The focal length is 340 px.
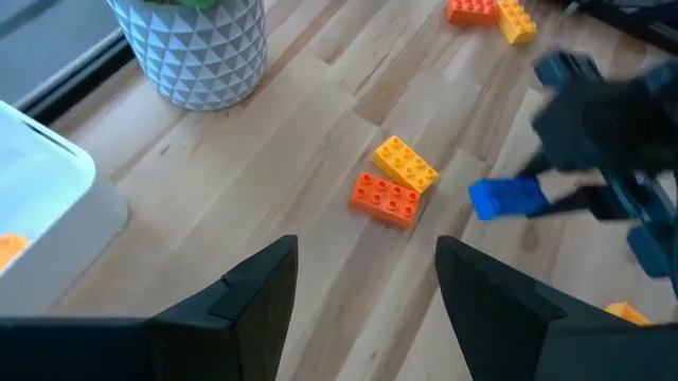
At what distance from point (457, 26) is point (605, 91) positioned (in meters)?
0.33

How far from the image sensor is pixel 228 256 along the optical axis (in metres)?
0.31

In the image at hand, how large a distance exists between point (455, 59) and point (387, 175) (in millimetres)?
204

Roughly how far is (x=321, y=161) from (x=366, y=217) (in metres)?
0.07

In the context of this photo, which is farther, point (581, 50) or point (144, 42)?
point (581, 50)

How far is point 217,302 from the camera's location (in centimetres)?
6.5

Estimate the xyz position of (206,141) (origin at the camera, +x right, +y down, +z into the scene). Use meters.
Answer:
(-0.139, -0.054, 0.352)

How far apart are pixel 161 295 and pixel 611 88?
1.159 feet

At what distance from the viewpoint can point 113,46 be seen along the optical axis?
1.208ft

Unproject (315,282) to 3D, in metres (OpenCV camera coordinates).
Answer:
(-0.024, 0.080, 0.309)

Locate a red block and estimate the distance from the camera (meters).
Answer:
[386, 198], 0.330 meters

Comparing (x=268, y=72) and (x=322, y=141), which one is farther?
(x=268, y=72)

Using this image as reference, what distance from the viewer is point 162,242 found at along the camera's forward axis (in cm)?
30.5

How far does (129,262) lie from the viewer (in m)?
0.29

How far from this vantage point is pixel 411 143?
1.257ft

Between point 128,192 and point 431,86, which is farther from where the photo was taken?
point 431,86

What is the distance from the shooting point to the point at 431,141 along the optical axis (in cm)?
38.8

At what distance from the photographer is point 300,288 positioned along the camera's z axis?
30.5cm
